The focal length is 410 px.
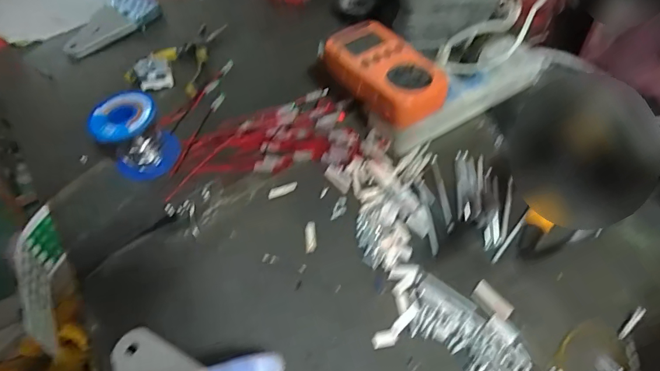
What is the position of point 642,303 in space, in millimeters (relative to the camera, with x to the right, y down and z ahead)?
(233, 88, 307)

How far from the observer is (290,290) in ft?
1.076

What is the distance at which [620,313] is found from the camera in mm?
305

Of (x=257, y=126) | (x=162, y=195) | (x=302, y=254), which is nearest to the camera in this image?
(x=302, y=254)

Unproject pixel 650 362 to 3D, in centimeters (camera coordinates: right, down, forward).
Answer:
(22.1, 12.2, 28.4)

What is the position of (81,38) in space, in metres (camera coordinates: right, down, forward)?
(-0.341, -0.202, 0.566)

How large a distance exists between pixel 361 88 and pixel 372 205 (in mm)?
127

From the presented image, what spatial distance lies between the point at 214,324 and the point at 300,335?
0.219ft

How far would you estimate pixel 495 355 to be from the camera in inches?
11.39

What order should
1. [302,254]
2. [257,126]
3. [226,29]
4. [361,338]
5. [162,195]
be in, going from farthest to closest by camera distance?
[226,29], [257,126], [162,195], [302,254], [361,338]

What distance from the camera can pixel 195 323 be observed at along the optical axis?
1.030 feet

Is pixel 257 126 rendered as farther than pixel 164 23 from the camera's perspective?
No

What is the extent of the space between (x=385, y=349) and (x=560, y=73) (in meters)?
0.382

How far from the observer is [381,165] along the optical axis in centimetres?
40.2

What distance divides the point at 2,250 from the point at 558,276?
1.562 metres

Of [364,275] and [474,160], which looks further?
[474,160]

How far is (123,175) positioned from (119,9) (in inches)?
11.89

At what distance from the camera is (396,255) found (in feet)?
1.123

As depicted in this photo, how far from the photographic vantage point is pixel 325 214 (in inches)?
14.45

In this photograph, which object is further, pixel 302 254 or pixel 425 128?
pixel 425 128

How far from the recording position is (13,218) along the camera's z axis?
1423 millimetres

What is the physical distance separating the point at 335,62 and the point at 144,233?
242 millimetres

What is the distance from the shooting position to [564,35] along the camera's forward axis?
1.822ft
